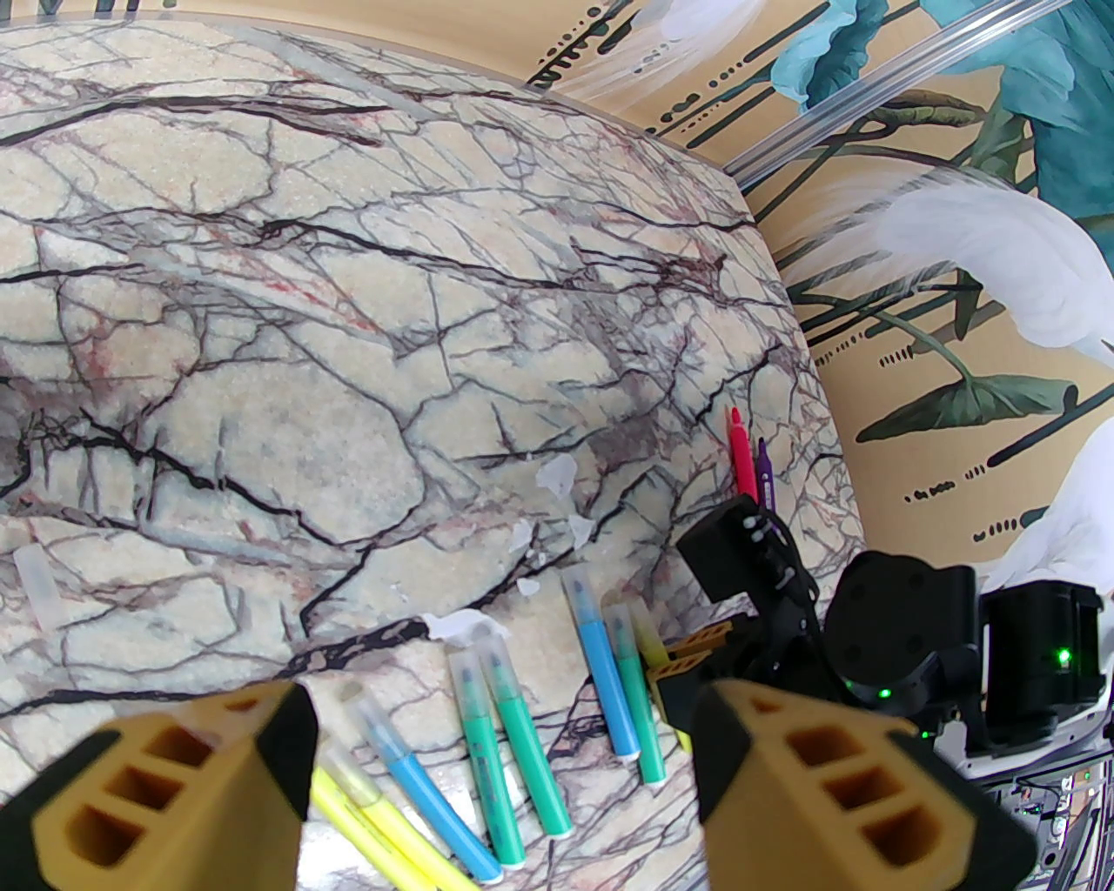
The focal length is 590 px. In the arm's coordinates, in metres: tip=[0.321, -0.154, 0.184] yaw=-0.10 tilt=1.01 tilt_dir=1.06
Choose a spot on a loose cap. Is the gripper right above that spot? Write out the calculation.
Loose cap: pixel (35, 581)
Going straight down, the gripper lands at: (267, 668)
Gap right in the picture ≈ -0.112 m
Gap up in the picture ≈ 0.019 m
Picture right, in the arm's axes = (cos(yaw), sin(yaw)) = (cos(-0.10), sin(-0.10)) = (0.995, -0.100)
Picture up, in the arm's axes = (-sin(yaw), cos(yaw)) = (0.100, 0.995)
Move = gap right × picture right + gap up × picture up = -0.112 × (0.995, -0.100) + 0.019 × (0.100, 0.995) = (-0.110, 0.030) m
Goal = tip + move = (0.321, -0.154) + (-0.110, 0.030) = (0.211, -0.124) m
Distance to move = √((-0.110)² + 0.030²) = 0.114 m
Lined up (within 0.02 m)? 0.114 ≥ 0.02, so no
